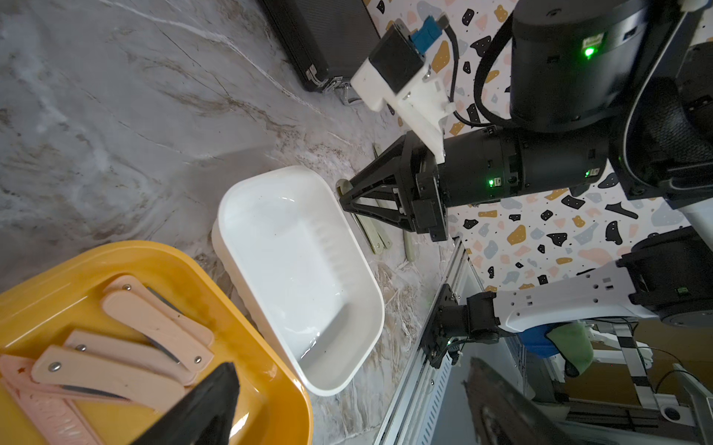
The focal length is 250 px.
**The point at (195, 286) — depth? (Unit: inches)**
It's 9 in away.

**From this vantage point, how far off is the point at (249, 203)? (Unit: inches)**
The depth is 13 in.

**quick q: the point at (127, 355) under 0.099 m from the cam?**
nope

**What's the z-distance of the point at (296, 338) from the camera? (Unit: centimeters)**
It's roughly 32 cm from the lens.

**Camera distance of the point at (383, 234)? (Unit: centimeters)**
Roughly 52 cm.

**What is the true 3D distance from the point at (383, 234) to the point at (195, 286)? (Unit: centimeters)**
About 36 cm, straight-line.

